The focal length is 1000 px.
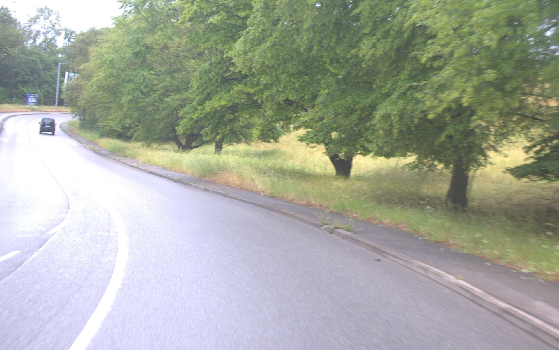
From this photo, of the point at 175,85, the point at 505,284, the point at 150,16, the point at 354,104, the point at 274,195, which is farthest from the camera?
the point at 150,16

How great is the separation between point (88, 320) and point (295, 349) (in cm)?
227

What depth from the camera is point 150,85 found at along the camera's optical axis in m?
68.1

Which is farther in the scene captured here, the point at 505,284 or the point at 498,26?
the point at 498,26

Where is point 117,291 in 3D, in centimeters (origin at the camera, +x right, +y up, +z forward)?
(-177, -132, 1101)

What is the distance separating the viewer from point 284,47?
971 inches

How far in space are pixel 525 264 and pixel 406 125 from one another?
8867mm

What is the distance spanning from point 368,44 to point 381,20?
170 cm

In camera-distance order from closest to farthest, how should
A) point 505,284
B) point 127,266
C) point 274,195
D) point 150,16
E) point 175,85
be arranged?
point 505,284 → point 127,266 → point 274,195 → point 175,85 → point 150,16

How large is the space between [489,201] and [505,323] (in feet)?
74.4

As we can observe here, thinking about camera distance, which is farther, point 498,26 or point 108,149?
point 108,149

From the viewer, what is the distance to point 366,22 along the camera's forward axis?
24532 mm

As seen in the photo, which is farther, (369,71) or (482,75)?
(369,71)

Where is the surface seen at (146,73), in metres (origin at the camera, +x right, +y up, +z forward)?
(-9.06, 6.68, 68.67)

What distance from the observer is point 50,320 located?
9.10 metres

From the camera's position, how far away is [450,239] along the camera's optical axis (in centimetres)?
1639

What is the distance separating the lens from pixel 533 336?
27.7ft

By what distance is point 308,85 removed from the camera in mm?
24715

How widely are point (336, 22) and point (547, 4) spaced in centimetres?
1098

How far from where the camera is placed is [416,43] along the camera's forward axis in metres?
22.1

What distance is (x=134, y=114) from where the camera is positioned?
7712cm

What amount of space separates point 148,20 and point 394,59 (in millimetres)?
51490

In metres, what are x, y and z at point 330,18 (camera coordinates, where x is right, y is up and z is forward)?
(1.30, 3.76, 24.76)
